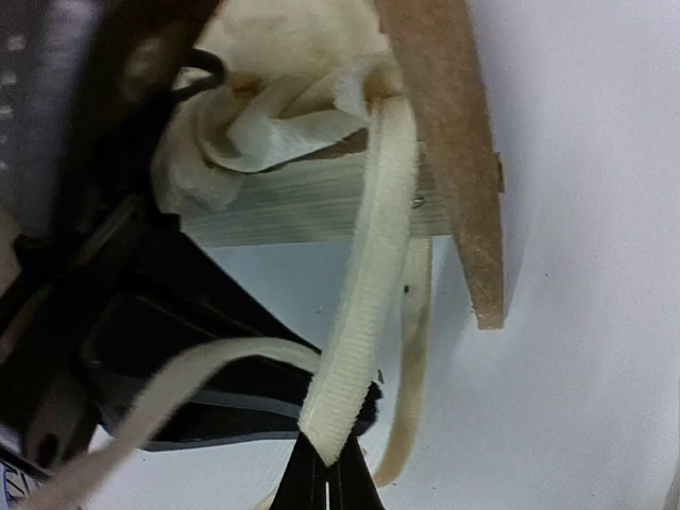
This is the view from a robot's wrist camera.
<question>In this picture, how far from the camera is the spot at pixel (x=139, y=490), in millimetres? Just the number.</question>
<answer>212</answer>
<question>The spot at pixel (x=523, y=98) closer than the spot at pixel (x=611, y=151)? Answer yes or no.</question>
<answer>no</answer>
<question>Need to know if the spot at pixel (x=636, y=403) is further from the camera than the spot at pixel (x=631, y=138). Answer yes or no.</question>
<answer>no</answer>
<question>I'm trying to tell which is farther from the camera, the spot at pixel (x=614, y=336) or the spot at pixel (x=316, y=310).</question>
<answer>spot at pixel (x=316, y=310)</answer>
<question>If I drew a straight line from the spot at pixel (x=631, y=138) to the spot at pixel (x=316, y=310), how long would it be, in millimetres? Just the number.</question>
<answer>231</answer>
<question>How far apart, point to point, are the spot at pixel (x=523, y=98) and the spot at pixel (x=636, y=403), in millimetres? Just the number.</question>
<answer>204</answer>
